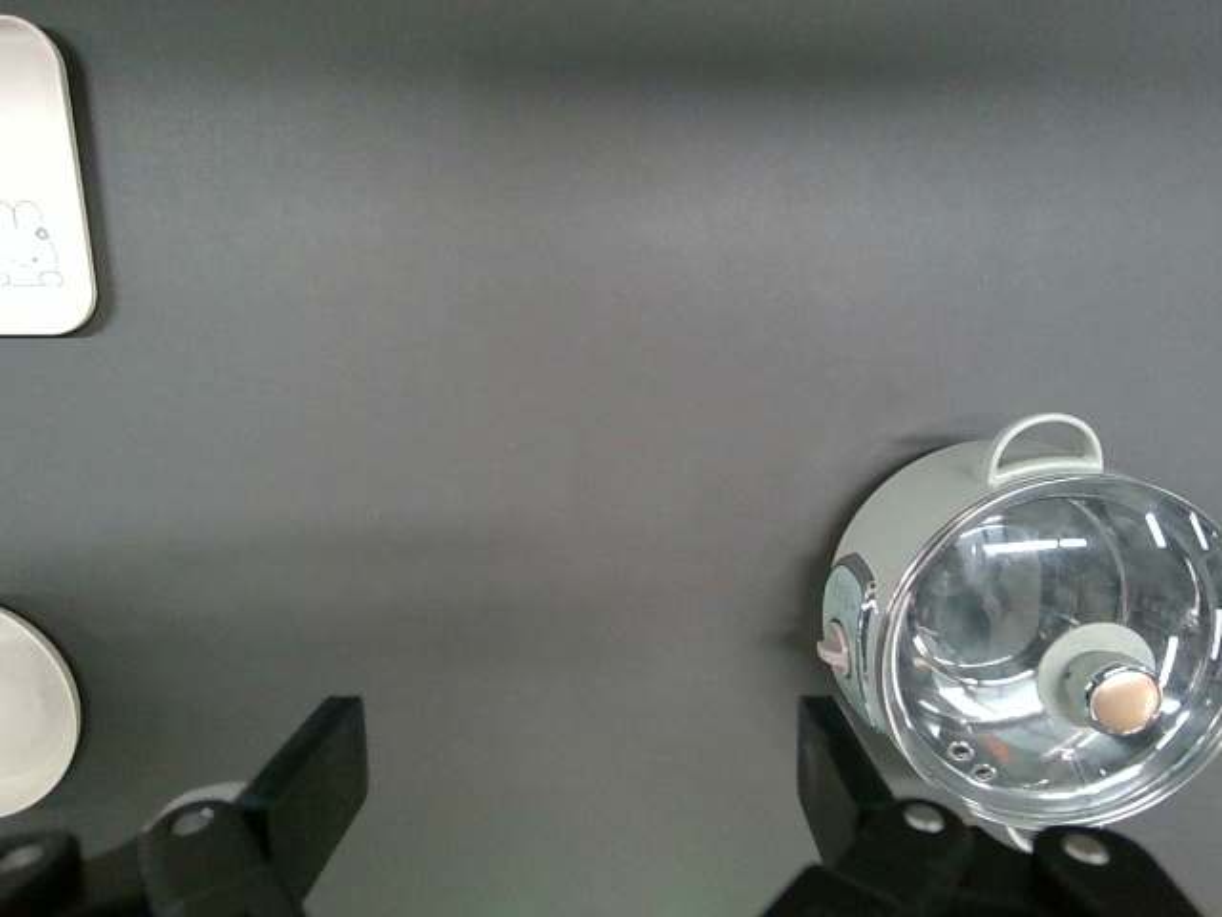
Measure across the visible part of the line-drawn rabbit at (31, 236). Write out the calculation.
Physical size: about 6.0 cm
Opposite edges: (31, 203), (31, 285)
Size in the image = 285 - 203 = 82 px
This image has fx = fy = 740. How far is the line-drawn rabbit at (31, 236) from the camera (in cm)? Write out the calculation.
Depth = focal length * physical size / size in the image = 740 * 6.0 / 82 = 54.1 cm
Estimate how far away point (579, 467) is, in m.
0.583
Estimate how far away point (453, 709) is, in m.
0.622
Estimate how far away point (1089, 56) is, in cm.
52.4
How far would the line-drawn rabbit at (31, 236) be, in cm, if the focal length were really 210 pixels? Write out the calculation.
Depth = focal length * physical size / size in the image = 210 * 6.0 / 82 = 15.4 cm
